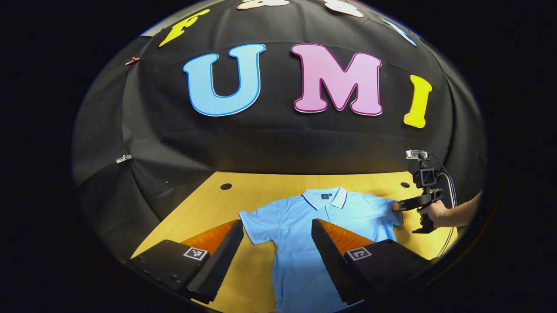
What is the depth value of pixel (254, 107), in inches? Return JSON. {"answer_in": 17.4}
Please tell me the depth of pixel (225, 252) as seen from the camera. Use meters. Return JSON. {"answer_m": 0.082}
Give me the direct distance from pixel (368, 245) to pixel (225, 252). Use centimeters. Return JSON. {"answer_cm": 11.1}
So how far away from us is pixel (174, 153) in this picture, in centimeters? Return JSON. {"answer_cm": 56.7}
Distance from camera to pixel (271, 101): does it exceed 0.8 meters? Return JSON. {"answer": false}
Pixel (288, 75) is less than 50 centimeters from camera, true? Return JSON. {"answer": true}
